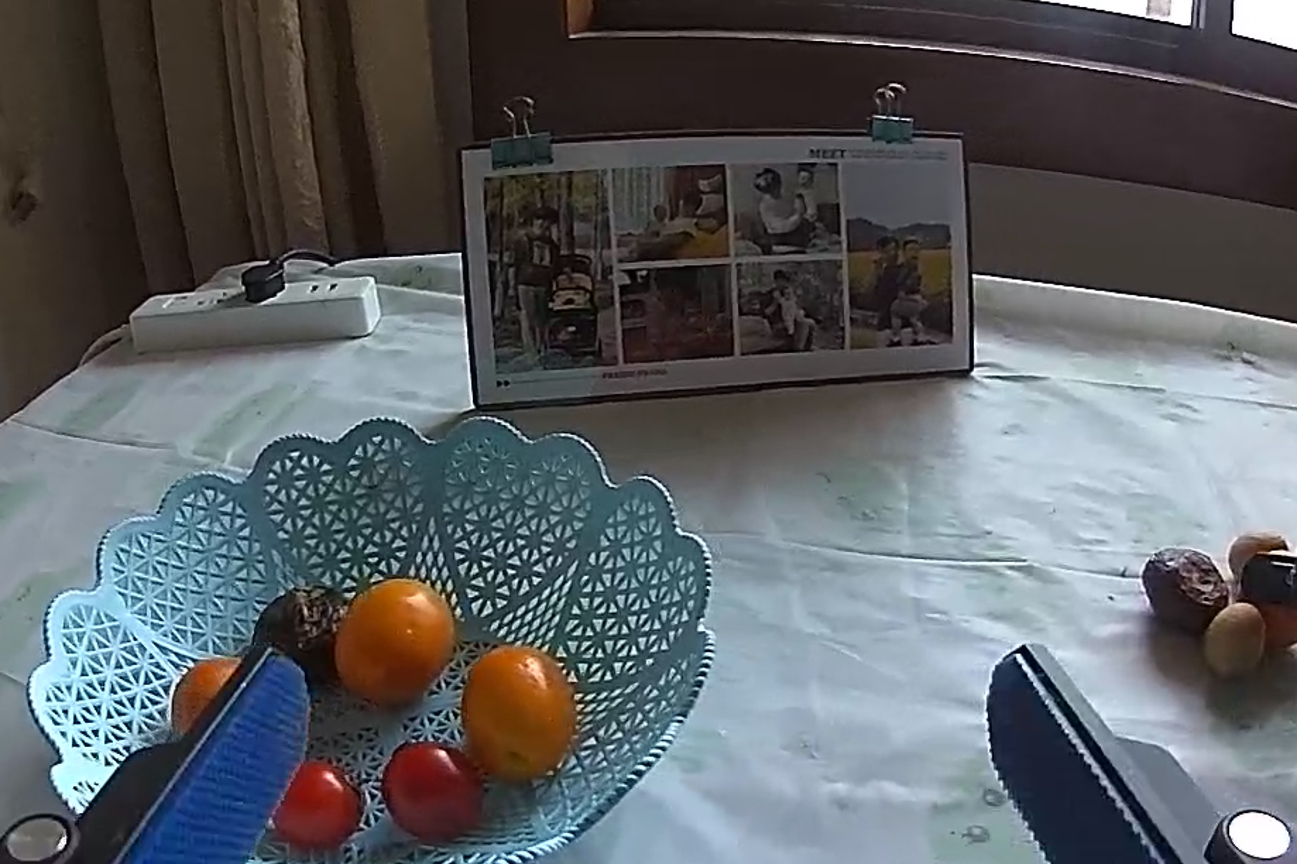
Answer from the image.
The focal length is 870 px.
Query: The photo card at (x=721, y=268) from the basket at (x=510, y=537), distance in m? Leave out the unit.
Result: 0.216
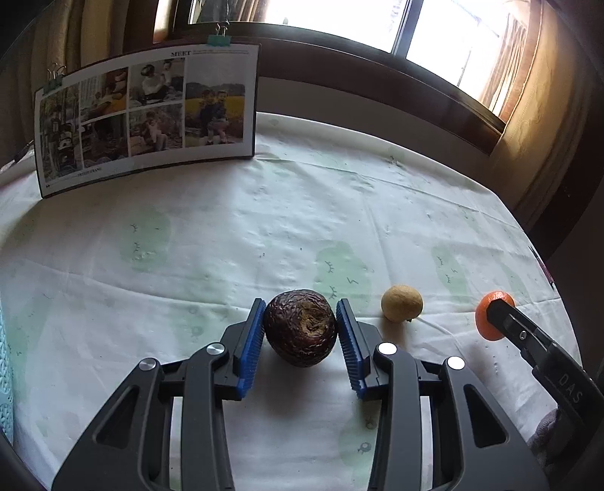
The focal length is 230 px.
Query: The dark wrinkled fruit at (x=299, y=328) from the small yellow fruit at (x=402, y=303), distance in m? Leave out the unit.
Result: 0.075
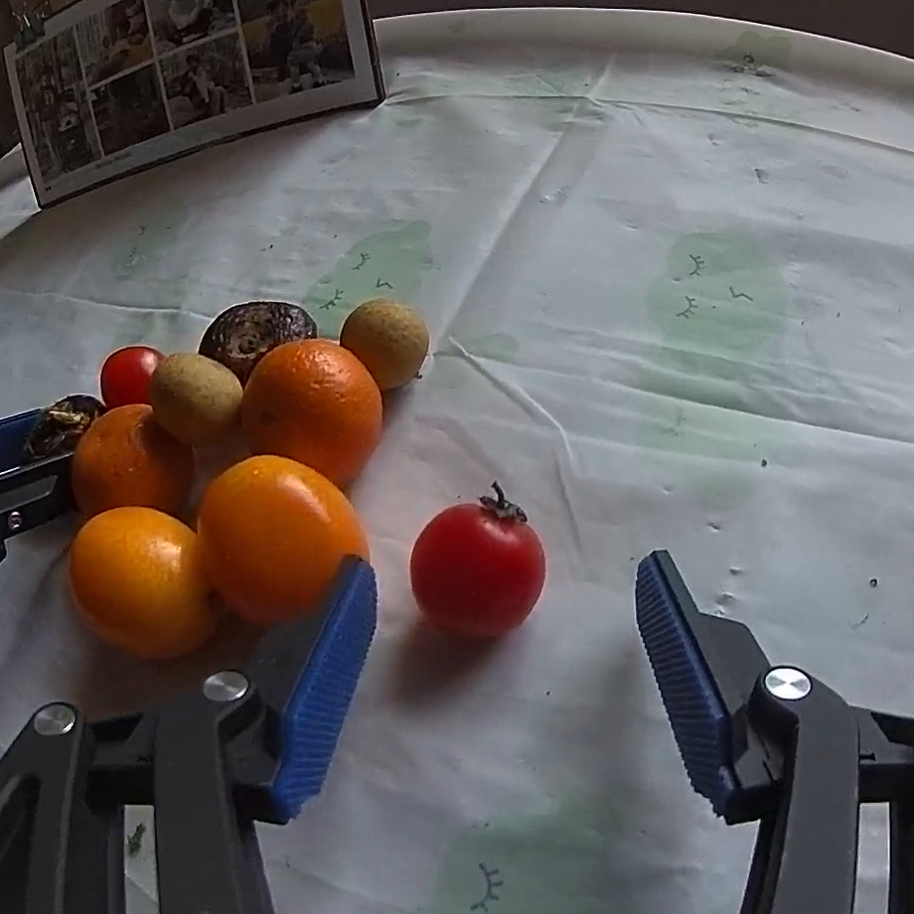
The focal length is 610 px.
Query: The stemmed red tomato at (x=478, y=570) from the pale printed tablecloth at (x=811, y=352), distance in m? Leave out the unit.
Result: 0.122
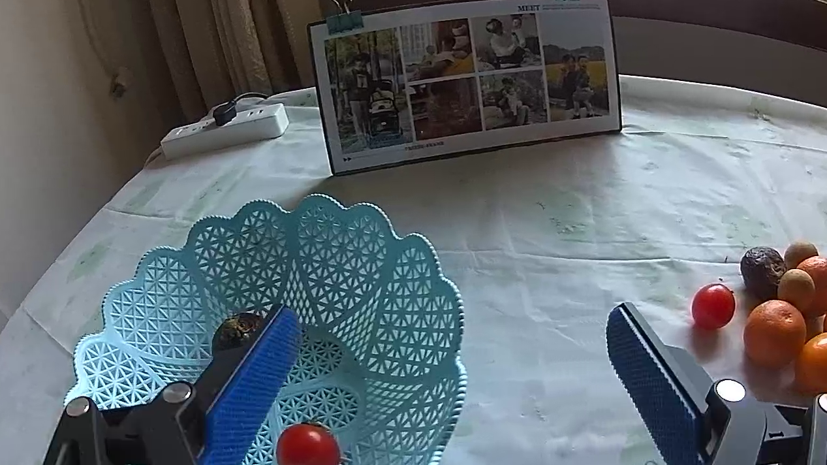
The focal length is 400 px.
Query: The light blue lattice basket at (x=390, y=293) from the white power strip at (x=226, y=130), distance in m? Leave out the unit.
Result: 0.370
